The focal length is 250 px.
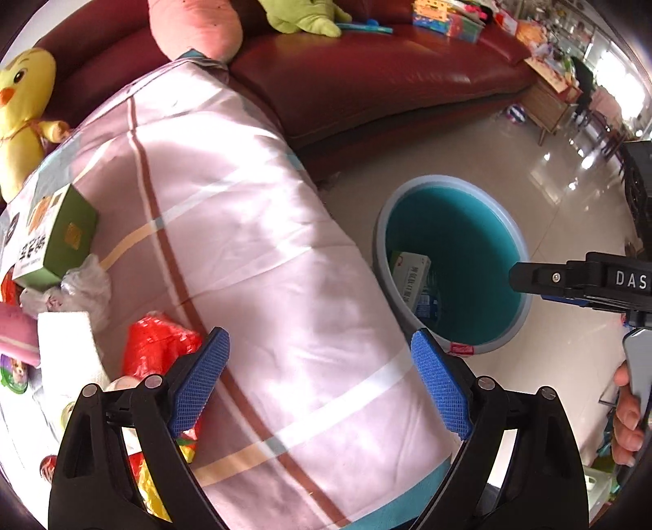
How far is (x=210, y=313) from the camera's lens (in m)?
0.164

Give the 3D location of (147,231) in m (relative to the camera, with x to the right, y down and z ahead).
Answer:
(-0.156, -0.031, 0.190)

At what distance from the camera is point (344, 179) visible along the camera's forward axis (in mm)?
819

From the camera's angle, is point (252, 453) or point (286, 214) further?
point (286, 214)

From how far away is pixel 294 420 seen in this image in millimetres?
138

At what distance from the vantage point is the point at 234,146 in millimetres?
214

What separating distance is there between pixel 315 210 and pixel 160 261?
136 millimetres

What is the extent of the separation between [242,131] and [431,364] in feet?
0.805

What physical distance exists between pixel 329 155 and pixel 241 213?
45.6 centimetres

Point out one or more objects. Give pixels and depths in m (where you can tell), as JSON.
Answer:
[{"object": "green box", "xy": [61, 236]}, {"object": "crumpled clear bag", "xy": [85, 285]}, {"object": "blue bin", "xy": [448, 179], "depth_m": 0.293}, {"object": "white tissue", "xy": [67, 347]}, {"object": "red wrapper", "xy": [159, 347], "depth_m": 0.135}, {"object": "dark red sofa", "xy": [387, 69], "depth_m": 0.469}]

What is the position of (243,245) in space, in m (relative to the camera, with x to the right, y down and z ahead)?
(-0.057, -0.015, 0.183)

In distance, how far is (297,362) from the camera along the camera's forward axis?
0.151 m

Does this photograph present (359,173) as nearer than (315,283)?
No

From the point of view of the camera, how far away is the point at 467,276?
0.393m

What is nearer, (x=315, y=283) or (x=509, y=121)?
(x=315, y=283)

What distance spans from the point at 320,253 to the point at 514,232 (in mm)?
294

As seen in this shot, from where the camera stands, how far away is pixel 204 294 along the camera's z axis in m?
0.169

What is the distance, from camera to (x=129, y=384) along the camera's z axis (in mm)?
113
